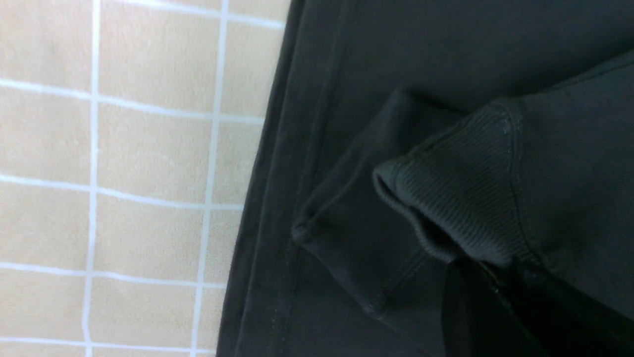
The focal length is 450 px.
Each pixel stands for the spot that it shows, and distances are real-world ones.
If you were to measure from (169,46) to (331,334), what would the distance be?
0.455 feet

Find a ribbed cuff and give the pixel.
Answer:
[455,198]

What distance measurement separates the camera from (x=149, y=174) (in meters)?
0.185

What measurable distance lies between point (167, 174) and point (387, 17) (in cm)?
10.8

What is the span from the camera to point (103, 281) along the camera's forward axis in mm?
197

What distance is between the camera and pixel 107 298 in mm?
200

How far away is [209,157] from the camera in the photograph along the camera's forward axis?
18.6 cm

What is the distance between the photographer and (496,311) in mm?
92

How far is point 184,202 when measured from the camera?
19.0 cm

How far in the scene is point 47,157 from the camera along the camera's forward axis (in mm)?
179

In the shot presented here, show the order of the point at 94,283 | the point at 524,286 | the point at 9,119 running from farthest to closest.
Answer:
the point at 94,283 > the point at 9,119 > the point at 524,286

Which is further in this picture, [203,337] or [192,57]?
[203,337]

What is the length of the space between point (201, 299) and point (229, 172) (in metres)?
0.062

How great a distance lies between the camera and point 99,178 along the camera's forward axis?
18.3cm

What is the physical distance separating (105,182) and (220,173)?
46 millimetres

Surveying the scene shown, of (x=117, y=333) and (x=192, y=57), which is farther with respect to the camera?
(x=117, y=333)

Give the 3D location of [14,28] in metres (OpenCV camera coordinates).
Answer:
(-0.112, -0.057, 0.164)

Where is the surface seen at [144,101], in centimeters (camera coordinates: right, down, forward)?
(-6.8, -3.2, 17.6)
